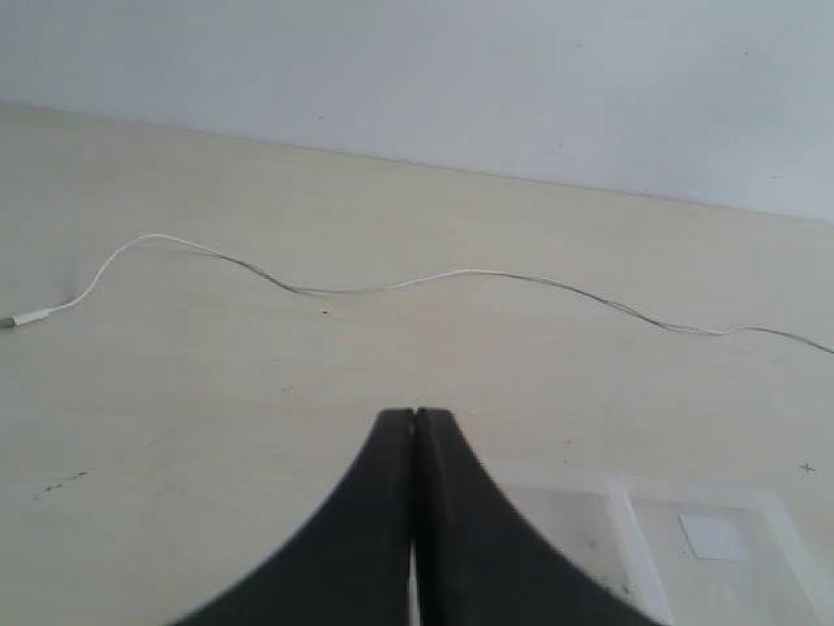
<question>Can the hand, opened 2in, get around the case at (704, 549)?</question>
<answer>Yep</answer>
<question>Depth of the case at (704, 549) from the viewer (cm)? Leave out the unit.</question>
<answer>33.4</answer>
